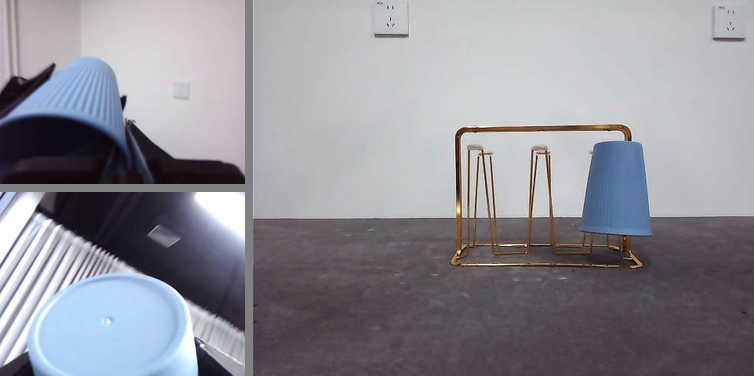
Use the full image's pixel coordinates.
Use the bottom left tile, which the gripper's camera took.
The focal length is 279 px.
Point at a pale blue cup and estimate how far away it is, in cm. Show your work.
Location: (109, 327)
Edges: (32, 368), (195, 352)
Span in the image = sqrt((195 - 32)**2 + (368 - 352)**2) = 164 px
Physical span ~ 5.4 cm
Distance from the camera = focal length * physical span / span in the image = 279 * 5.4 / 164 = 9.2 cm
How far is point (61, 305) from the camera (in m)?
0.104
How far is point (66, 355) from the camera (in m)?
0.088
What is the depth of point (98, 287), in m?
0.108
